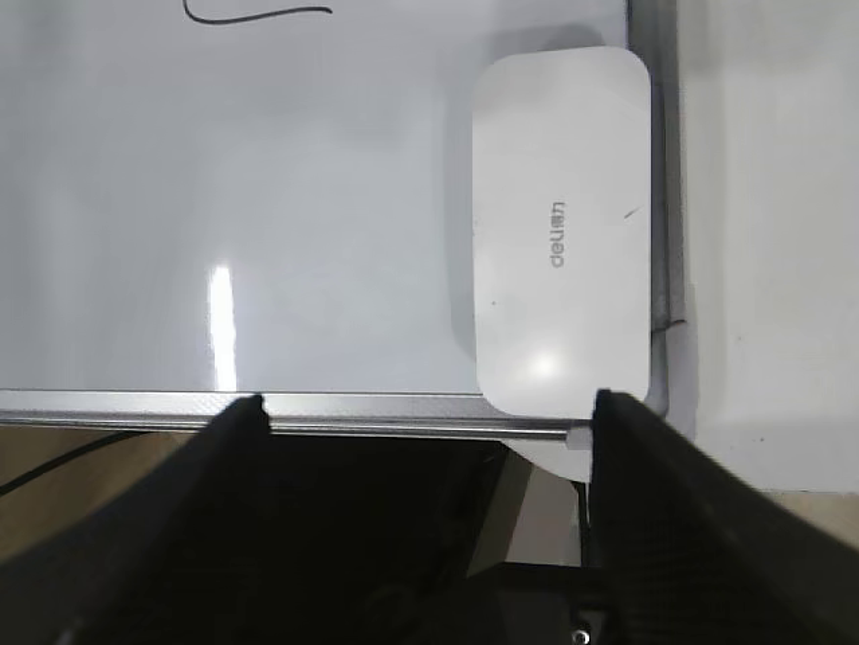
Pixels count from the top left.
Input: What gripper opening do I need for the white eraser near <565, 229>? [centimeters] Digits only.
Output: 6.0
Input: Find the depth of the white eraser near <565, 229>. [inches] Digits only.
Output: 9.0
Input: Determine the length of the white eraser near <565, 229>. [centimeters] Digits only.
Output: 13.1
